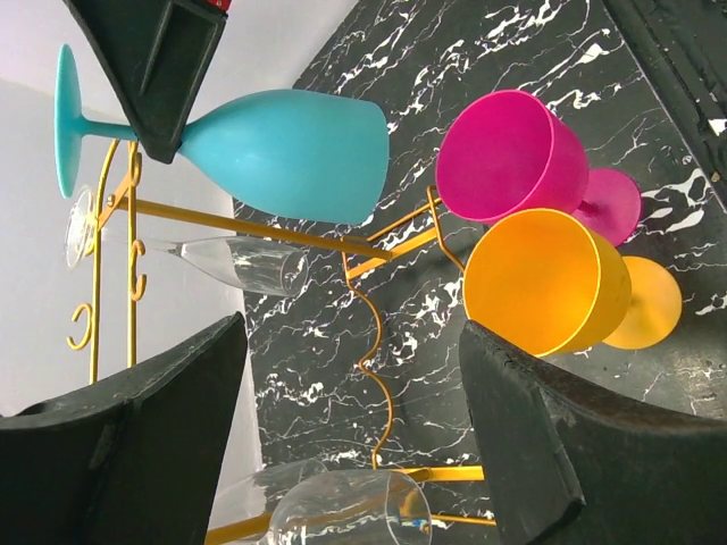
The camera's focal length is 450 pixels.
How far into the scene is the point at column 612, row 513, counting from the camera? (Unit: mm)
The point at column 612, row 513 sits about 63 mm away.

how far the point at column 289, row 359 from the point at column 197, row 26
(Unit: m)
It comes to 0.566 m.

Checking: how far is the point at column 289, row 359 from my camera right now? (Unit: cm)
Its depth is about 71.6 cm.

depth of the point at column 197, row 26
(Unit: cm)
I'd say 21.0 cm.

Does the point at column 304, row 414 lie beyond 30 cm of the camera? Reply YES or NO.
YES.

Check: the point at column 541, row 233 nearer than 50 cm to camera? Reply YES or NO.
YES.

